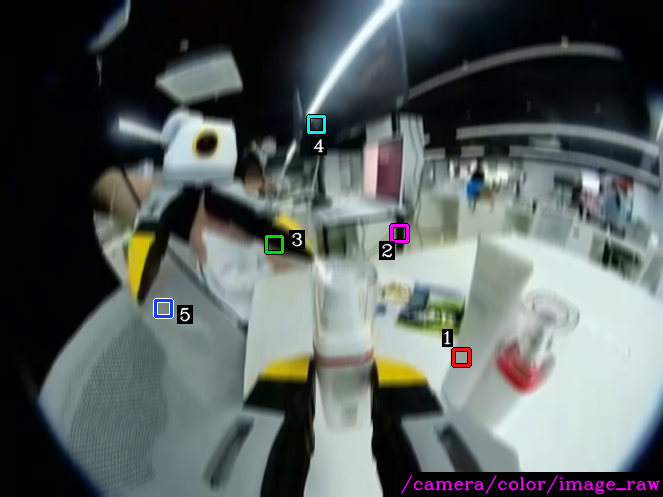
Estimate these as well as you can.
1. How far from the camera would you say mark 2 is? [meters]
0.846m
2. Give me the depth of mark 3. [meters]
0.202m
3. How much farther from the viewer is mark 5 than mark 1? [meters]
0.052m
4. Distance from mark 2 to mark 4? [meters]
1.220m
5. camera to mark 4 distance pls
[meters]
1.477m
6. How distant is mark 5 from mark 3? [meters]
0.182m
